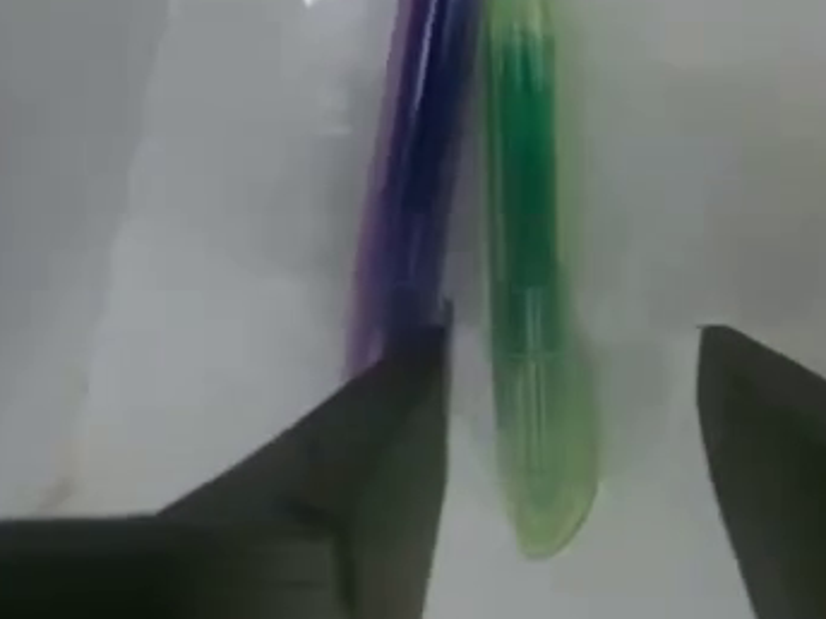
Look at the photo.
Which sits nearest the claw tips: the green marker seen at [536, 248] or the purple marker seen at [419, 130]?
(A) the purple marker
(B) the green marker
B
